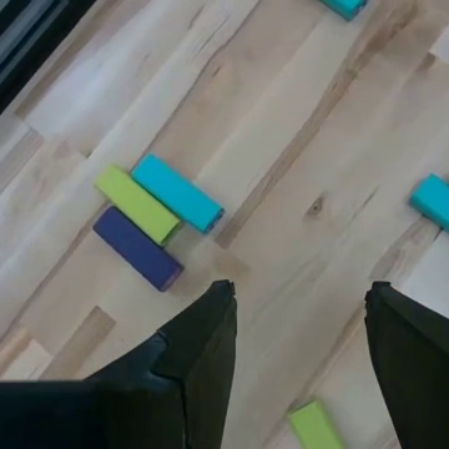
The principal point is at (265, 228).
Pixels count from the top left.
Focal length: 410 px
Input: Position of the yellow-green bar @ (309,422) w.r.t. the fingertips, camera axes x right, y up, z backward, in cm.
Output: [2.0, -11.2, -16.3]
